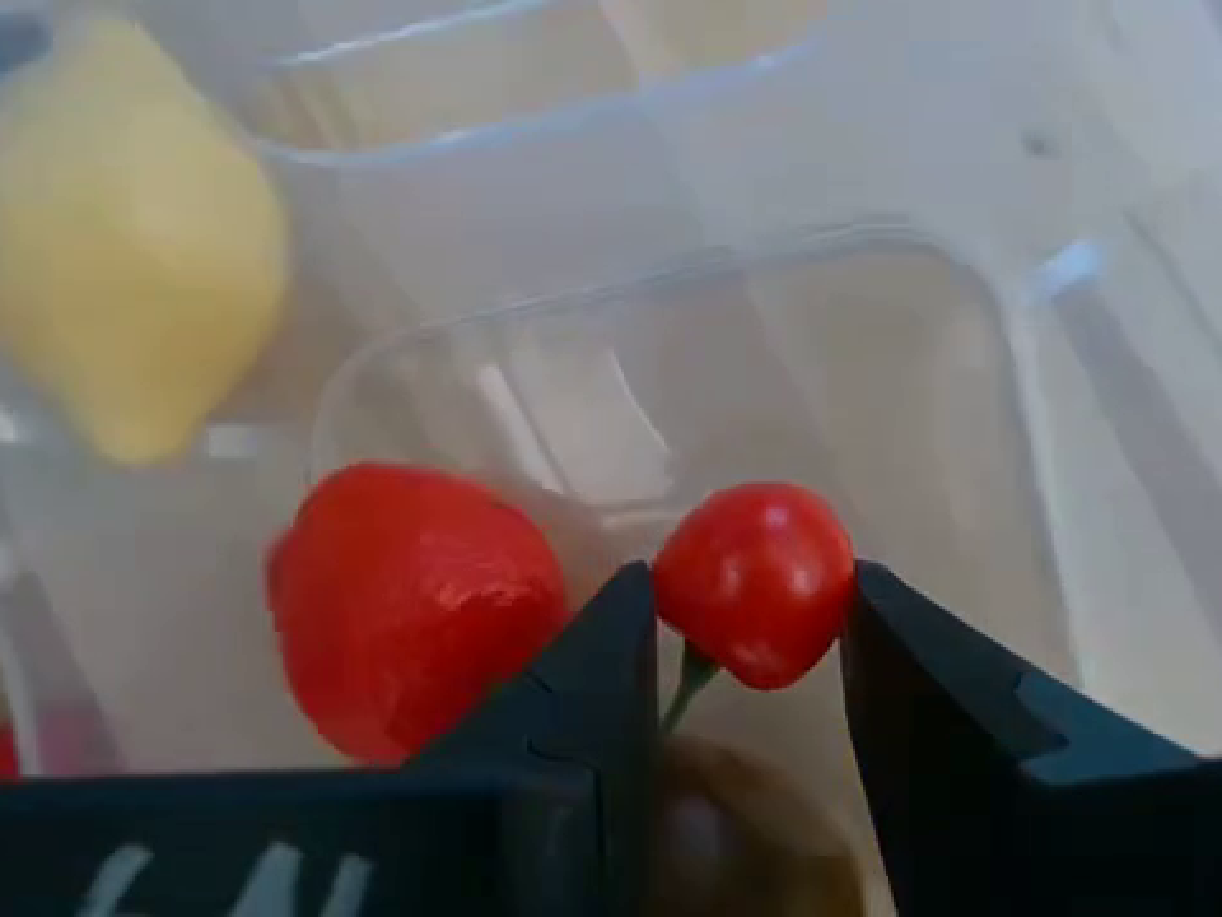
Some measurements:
Q: How wide does the hand have to open to take the small red cherry tomato near (752, 584)? Roughly is fine.
A: 23 millimetres.
Q: The yellow lemon near (110, 235) — depth? Roughly is fine.
A: 106 millimetres.
